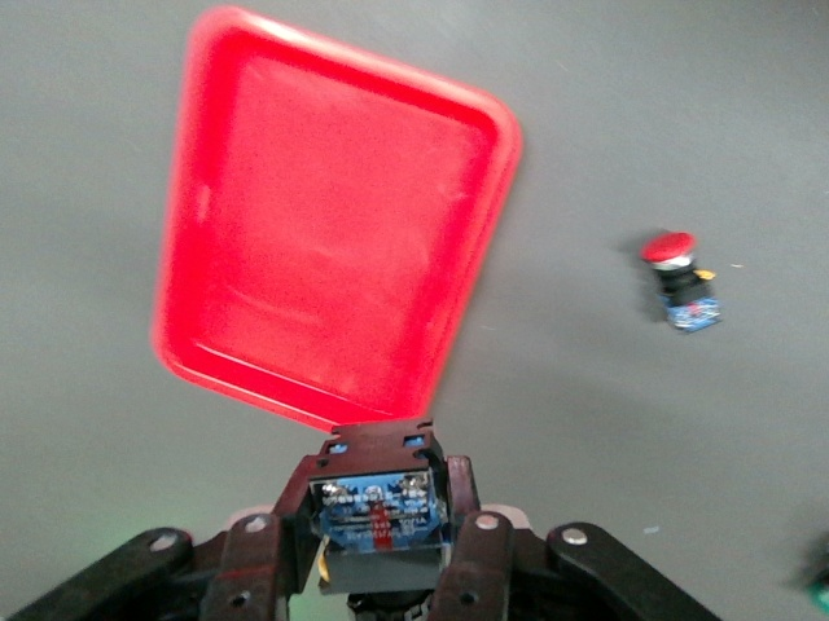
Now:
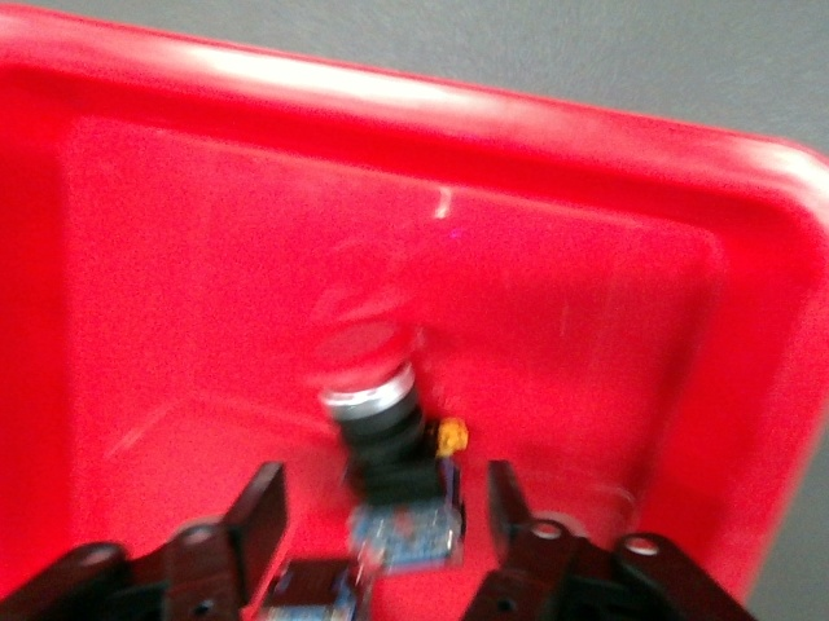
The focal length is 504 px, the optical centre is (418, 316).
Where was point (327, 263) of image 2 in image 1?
[344, 132]
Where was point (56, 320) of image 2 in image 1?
[229, 144]
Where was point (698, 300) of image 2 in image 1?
[485, 163]
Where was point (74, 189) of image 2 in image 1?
[246, 89]
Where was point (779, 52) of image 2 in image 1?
[515, 70]
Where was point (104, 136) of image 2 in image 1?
[262, 69]
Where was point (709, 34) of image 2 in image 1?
[492, 60]
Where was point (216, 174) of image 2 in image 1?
[305, 90]
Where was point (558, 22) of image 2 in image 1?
[439, 48]
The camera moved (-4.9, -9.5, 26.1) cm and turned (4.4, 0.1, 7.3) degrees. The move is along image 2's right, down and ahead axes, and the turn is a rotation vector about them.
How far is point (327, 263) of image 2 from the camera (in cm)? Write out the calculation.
Same point in image 1: (344, 132)
Lens distortion: small
With the camera's turn undone = (344, 132) rotated by (-4.4, -0.1, -7.3) degrees = (325, 185)
Parallax in y = 185 - 263 = -78 px
Pixels from centre = 185 - 316 = -131 px
Depth = (focal length * move down - pixels from centre * move ahead) / parallax = (504 * (-9.5) - (-131) * 26.1) / (-78) = (-4788 - (-3419.1)) / (-78) = -1368.9 / (-78) = 17.6 cm
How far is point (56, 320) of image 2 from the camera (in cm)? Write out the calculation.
Same point in image 1: (229, 144)
Lens distortion: small
With the camera's turn undone = (229, 144) rotated by (-4.4, -0.1, -7.3) degrees = (214, 211)
Parallax in x = 214 - 56 = 158 px
Pixels from centre = 214 - 418 = -204 px
Depth = (focal length * move right - pixels from centre * move ahead) / parallax = (504 * (-4.9) - (-204) * 26.1) / 158 = (-2469.6 - (-5324.4)) / 158 = 2854.8 / 158 = 18.1 cm
